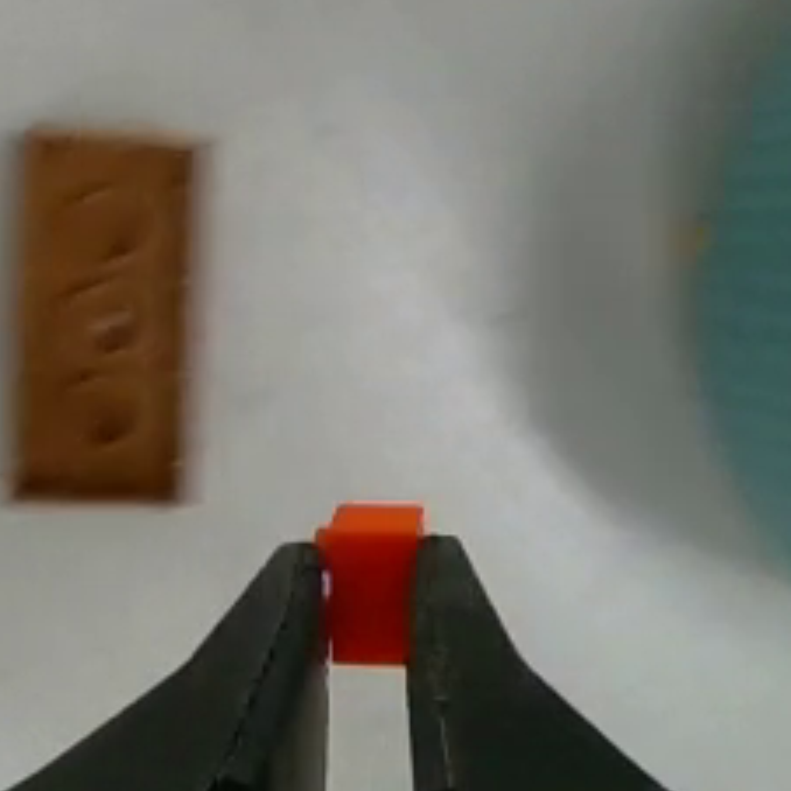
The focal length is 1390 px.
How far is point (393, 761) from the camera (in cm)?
8.7
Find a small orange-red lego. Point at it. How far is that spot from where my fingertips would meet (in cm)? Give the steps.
Where the fingertips would meet: pixel (375, 571), depth ~ 14.9 cm
Small orange-red lego: pixel (372, 540), depth ~ 13.7 cm
Forward = object depth - fingertip depth = 13.7 - 14.9 = -1.2 cm
Right of the fingertips ~ 0.0 cm
Down from the fingertips ~ -0.5 cm
Total distance = sqrt(forward**2 + right**2 + down**2) = sqrt((-1.2)**2 + 0.0**2 + (-0.5)**2) = 1.3 cm
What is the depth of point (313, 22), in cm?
25.0
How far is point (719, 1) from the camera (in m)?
0.269
